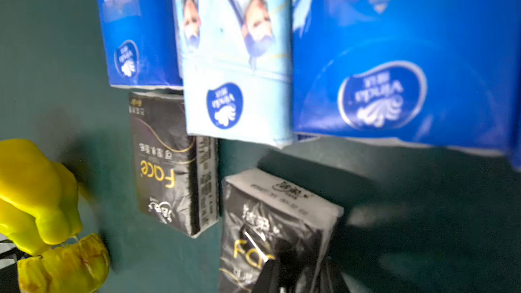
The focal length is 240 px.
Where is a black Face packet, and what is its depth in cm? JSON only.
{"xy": [175, 159], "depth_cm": 11.0}
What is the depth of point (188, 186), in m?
0.11
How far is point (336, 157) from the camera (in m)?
0.09
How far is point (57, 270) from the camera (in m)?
0.19
